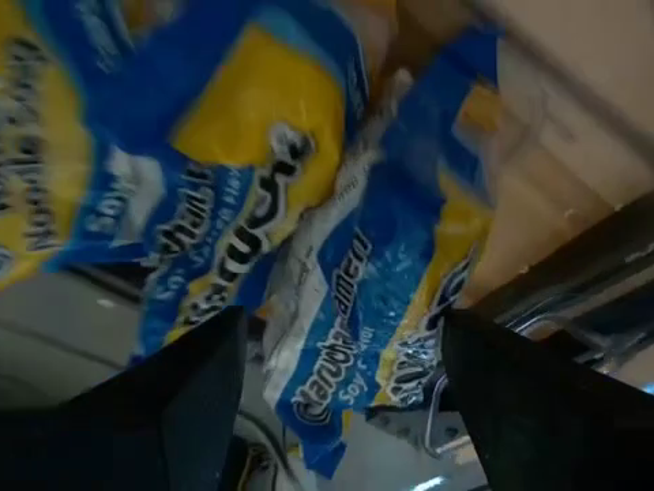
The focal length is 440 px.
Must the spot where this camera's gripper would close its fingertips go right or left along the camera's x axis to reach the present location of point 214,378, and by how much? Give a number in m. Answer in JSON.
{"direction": "left", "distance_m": 0.026}

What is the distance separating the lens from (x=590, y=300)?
228 mm

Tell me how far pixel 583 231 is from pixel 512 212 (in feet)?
0.121

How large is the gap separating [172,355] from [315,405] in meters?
0.083

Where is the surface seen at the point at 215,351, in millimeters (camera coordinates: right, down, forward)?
(-20, 19, 77)

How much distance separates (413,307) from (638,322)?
8.01 inches

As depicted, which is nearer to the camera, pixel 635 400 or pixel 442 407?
pixel 635 400

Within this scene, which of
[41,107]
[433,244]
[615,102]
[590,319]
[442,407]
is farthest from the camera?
[442,407]

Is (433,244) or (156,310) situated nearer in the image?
(433,244)

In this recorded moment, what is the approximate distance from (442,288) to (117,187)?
100 mm

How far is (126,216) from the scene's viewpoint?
0.142 metres

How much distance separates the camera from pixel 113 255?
15.6 cm

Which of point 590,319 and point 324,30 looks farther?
point 590,319

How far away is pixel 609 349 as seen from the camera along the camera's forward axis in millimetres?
251

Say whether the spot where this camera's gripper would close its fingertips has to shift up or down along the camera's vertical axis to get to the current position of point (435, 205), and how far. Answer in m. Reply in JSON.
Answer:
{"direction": "up", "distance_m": 0.028}

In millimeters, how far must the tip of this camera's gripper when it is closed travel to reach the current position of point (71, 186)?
91

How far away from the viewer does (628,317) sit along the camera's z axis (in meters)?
0.232

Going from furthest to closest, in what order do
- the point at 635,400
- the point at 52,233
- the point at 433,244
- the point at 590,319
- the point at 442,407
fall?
the point at 442,407 > the point at 590,319 > the point at 52,233 > the point at 433,244 > the point at 635,400

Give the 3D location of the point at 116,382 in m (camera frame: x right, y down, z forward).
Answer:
(-0.032, 0.020, 0.064)

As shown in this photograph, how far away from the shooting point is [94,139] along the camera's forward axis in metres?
0.119

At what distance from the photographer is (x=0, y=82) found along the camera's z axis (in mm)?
97

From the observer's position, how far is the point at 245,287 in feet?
0.398

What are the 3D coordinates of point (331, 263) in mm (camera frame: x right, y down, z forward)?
(1, 4, 103)

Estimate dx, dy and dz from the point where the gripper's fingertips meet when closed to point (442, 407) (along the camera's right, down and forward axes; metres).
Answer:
(0.067, 0.083, 0.172)

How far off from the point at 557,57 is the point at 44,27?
6.44 inches

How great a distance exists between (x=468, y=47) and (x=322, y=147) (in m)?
0.083

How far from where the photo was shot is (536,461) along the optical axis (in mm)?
71
